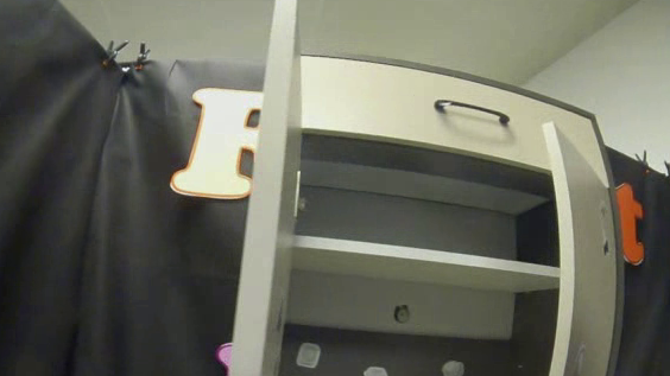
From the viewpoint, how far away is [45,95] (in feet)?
1.629

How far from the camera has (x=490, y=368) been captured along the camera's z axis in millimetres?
621

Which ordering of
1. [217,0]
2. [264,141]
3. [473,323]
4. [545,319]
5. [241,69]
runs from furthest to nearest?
[217,0], [241,69], [473,323], [545,319], [264,141]

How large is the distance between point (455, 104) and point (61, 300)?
2.298 feet

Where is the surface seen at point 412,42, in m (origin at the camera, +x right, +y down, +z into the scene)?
(0.469, -0.937, 1.958)

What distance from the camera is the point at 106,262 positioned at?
59.9cm

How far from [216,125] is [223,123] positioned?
1.5cm

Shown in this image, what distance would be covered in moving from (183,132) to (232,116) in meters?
0.109

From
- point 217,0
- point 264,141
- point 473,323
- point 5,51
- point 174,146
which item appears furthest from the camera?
point 217,0

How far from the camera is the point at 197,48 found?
197.7 centimetres

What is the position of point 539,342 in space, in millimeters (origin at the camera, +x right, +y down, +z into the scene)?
(383, 268, 555)

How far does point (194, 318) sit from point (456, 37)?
1980mm

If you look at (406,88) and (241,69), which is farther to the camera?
(241,69)

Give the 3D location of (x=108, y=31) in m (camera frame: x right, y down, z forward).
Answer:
(-1.181, -1.143, 1.772)

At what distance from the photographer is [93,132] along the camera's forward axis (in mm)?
659

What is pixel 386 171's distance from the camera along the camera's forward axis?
0.591 meters

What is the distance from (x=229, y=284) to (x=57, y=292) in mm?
316

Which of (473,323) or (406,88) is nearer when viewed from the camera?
(406,88)

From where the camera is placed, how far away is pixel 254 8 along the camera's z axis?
172.3 centimetres

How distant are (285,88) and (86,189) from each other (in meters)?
0.599

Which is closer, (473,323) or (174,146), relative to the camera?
(473,323)

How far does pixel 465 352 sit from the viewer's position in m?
0.629

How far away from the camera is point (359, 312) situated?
64.2cm
